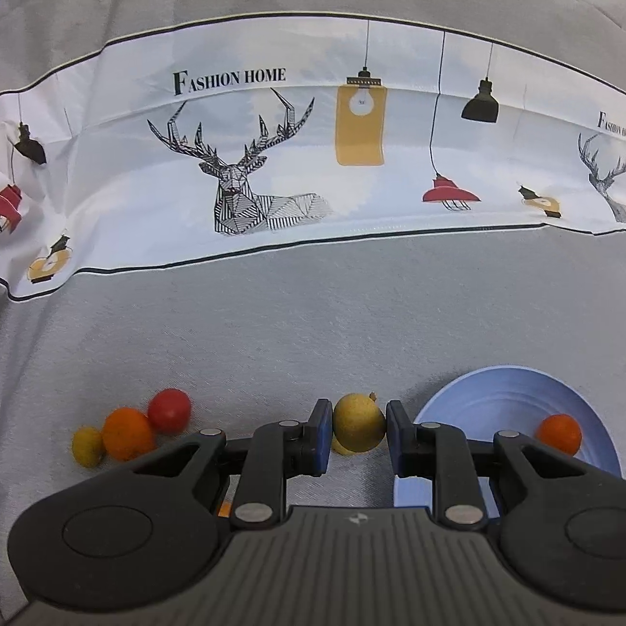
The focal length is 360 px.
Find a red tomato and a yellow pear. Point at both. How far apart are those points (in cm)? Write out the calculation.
Red tomato: at (170, 410), depth ≈ 20.7 cm
Yellow pear: at (359, 422), depth ≈ 13.8 cm
Offset in the image plane ≈ 12.7 cm
Depth offset = 20.7 - 13.8 = 6.9 cm
Distance = sqrt(offset in the image plane^2 + depth offset^2) = sqrt(12.7^2 + 6.9^2) = 14.5 cm
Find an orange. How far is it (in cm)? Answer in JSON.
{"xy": [559, 434], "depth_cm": 23.3}
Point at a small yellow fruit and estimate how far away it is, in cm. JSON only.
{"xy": [87, 446], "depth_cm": 17.7}
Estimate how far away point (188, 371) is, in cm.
24.6
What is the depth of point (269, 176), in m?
0.38
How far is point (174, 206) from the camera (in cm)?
33.4
